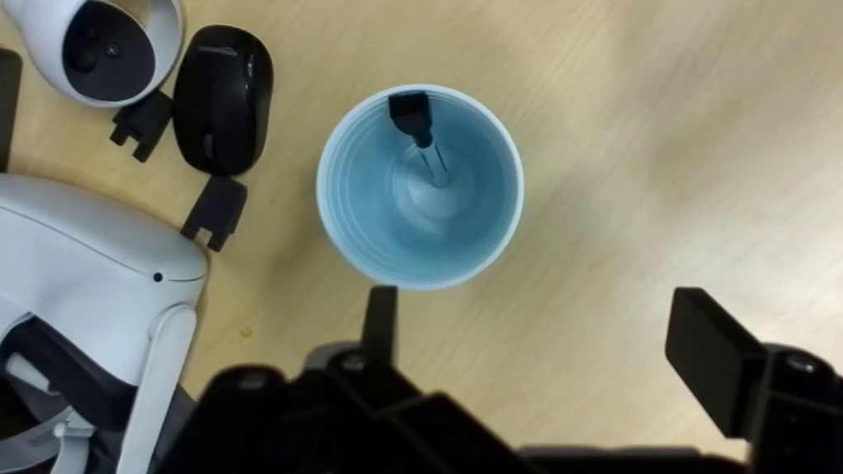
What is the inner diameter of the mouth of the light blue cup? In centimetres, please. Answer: 8.8
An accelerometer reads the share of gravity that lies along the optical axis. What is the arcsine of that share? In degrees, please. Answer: 81
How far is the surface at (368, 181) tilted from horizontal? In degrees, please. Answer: 85
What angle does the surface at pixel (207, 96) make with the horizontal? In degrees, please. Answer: 11
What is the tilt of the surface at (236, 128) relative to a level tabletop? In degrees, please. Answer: 22
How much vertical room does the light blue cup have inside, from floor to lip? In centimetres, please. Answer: 11.6
